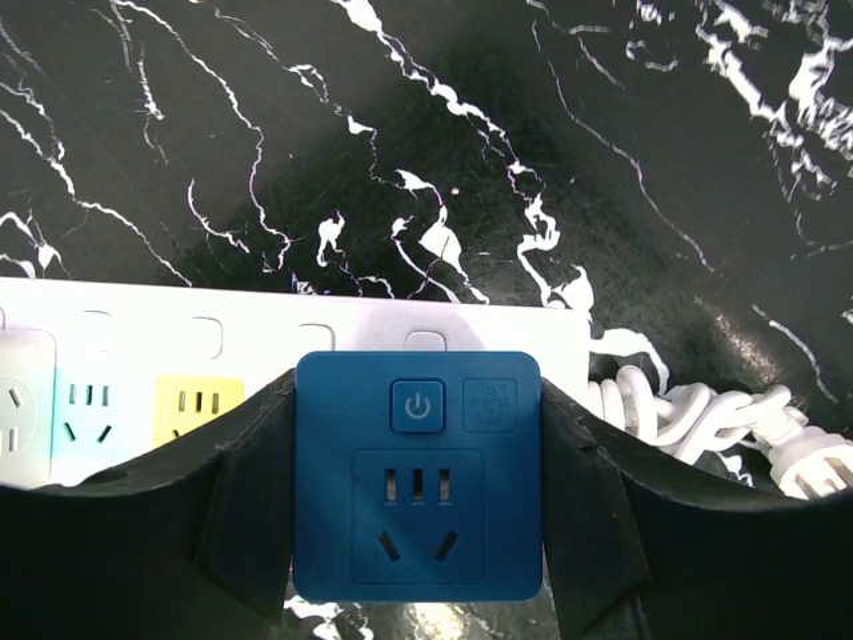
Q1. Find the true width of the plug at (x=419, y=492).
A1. Approximately 5.7 centimeters.

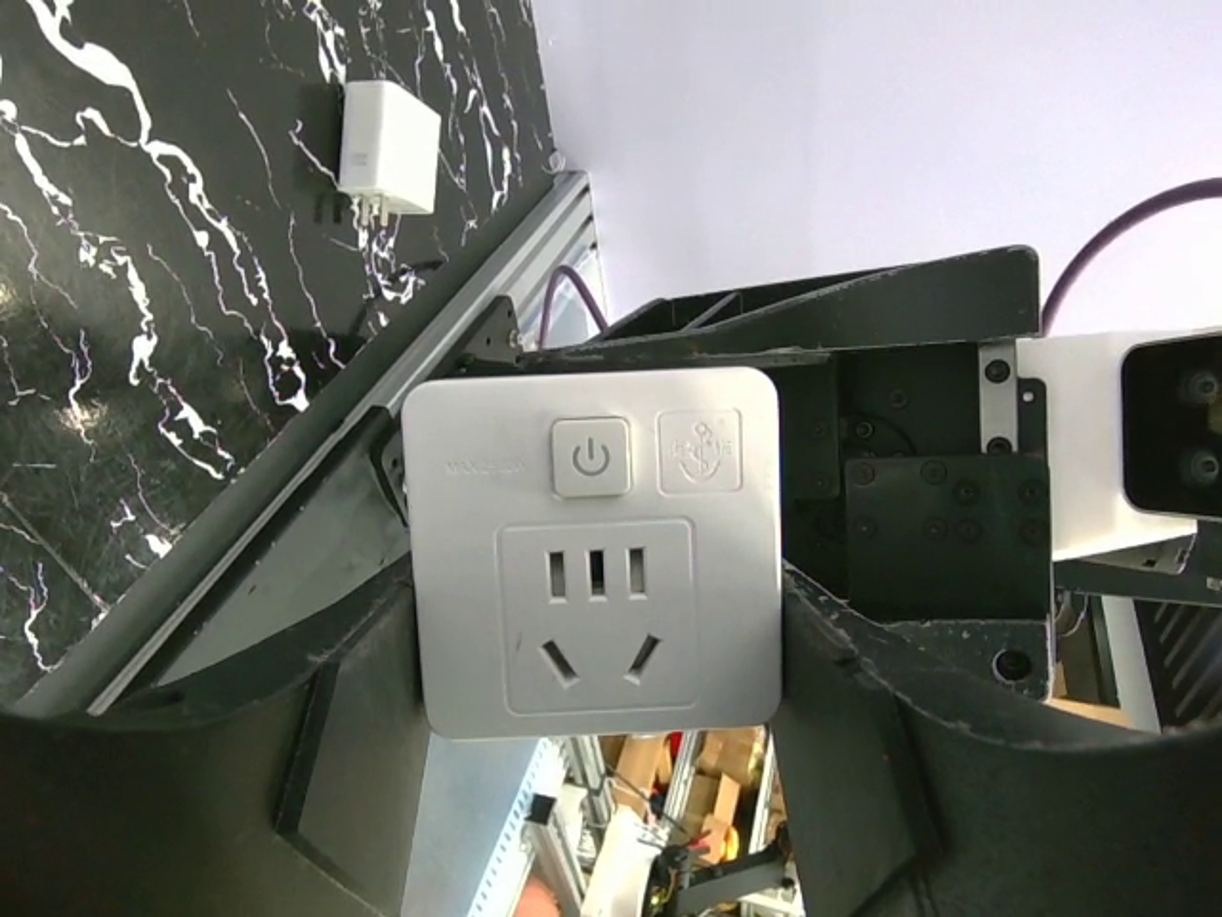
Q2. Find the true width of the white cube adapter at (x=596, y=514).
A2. Approximately 5.7 centimeters.

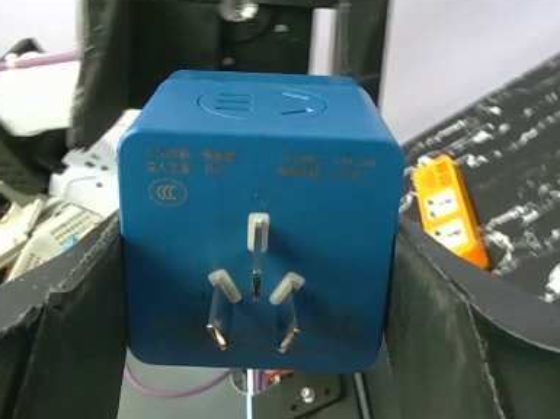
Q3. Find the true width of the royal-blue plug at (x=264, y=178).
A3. Approximately 5.9 centimeters.

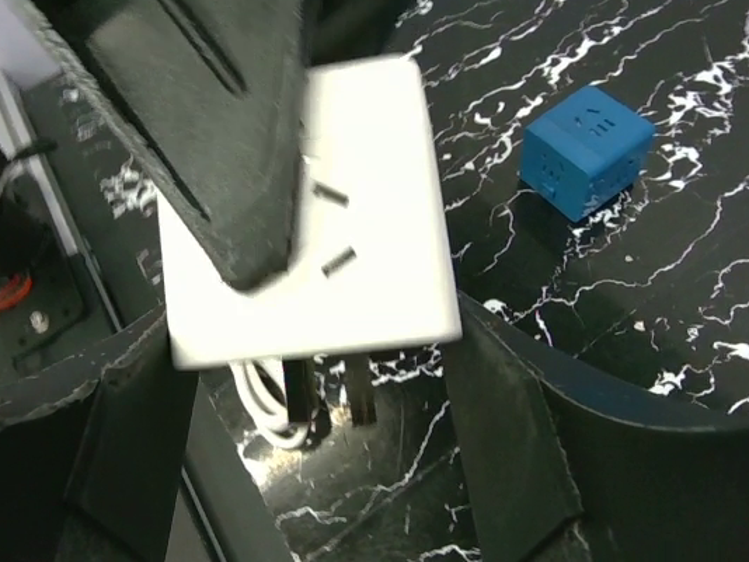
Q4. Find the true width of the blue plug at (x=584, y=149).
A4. Approximately 7.8 centimeters.

